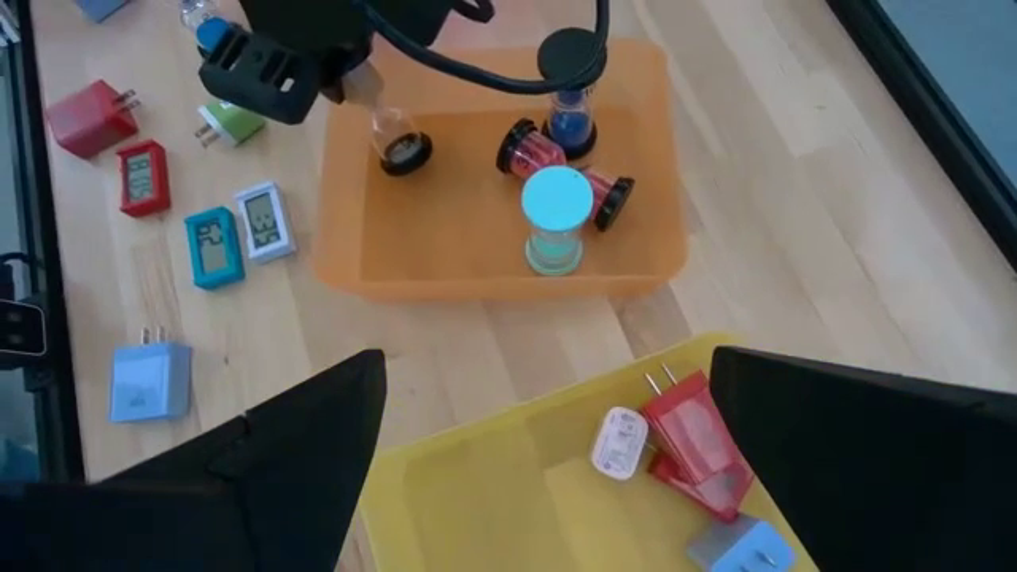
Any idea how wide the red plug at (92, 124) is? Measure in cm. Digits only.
5.1
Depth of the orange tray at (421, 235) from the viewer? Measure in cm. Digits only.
42.4
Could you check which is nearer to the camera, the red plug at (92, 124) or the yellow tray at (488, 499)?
yellow tray
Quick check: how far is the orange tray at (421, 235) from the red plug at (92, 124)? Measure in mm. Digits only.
310
